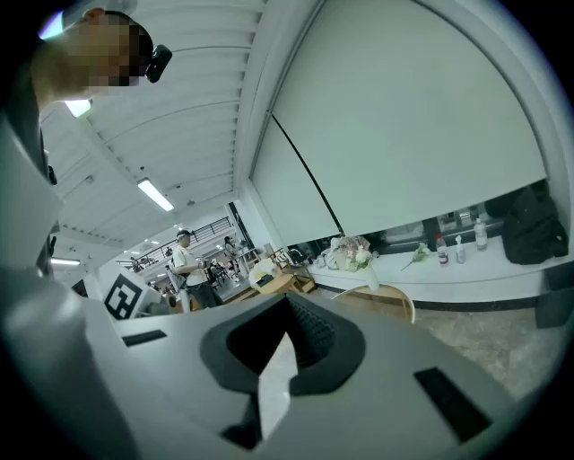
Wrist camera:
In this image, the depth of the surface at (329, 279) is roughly 1.76 metres.
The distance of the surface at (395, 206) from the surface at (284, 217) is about 1.91 metres.
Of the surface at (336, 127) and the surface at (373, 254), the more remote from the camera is the surface at (373, 254).
